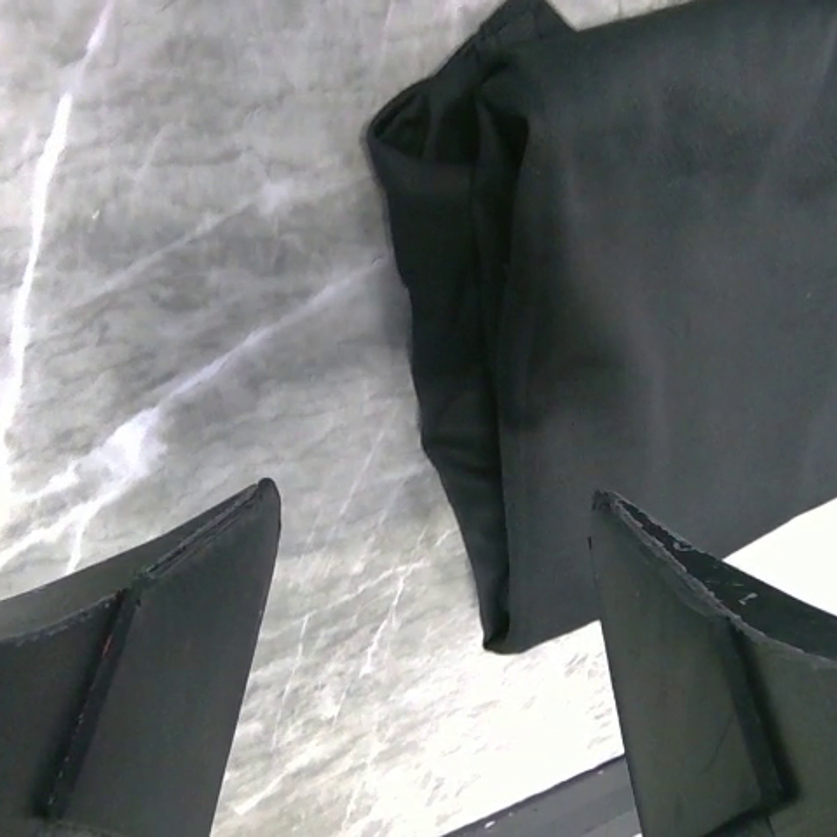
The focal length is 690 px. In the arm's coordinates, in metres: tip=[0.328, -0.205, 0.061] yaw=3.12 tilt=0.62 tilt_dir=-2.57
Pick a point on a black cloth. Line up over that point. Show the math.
Black cloth: at (708, 236)
Going straight down, the gripper lands at: (346, 403)
Gap right in the picture ≈ 0.093 m
Gap up in the picture ≈ 0.041 m
Picture right, in the arm's axes = (cos(yaw), sin(yaw)) = (cos(3.12), sin(3.12)) = (-1.000, 0.022)
Picture up, in the arm's axes = (-sin(yaw), cos(yaw)) = (-0.022, -1.000)
Move = gap right × picture right + gap up × picture up = 0.093 × (-1.000, 0.022) + 0.041 × (-0.022, -1.000) = (-0.094, -0.039) m
New position = tip + move = (0.328, -0.205) + (-0.094, -0.039) = (0.234, -0.244) m
Length of the move = √((-0.094)² + (-0.039)²) = 0.102 m
Lined up before moving (within 0.02 m)? 0.102 ≥ 0.02, so no
